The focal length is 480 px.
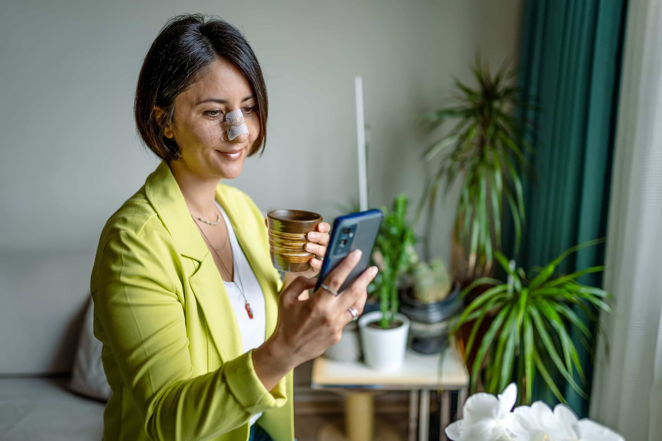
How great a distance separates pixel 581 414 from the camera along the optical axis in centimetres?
163

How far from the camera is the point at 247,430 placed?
38.3 inches

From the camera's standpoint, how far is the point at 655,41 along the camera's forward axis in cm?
123

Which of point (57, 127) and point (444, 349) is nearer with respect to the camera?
point (444, 349)

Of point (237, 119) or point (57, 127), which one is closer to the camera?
point (237, 119)

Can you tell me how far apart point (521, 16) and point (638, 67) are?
90 cm

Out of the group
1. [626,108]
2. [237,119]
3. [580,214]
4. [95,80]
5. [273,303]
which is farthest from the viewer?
[95,80]

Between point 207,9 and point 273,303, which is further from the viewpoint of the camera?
point 207,9

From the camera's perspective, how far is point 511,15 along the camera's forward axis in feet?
6.82

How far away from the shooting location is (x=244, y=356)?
0.73 meters

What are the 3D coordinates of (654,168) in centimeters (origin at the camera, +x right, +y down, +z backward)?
(83, -13, -125)

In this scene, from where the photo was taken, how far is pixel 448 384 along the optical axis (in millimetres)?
1667

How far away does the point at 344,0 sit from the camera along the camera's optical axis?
201cm

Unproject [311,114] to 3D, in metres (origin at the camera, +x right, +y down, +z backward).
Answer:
(-0.09, -0.46, -2.11)

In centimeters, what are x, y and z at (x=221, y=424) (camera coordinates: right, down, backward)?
(-17, 31, -74)

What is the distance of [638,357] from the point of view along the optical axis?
132 cm

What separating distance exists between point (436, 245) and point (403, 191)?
0.99 feet

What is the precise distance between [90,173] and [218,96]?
1388mm

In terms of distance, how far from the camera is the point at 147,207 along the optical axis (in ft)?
2.94

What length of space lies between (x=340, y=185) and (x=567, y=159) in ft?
3.02

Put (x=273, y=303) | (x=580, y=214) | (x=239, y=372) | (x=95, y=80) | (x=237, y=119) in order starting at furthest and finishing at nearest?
(x=95, y=80) → (x=580, y=214) → (x=273, y=303) → (x=237, y=119) → (x=239, y=372)

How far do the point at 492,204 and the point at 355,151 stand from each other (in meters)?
0.63

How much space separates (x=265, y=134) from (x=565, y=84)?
1.22 m
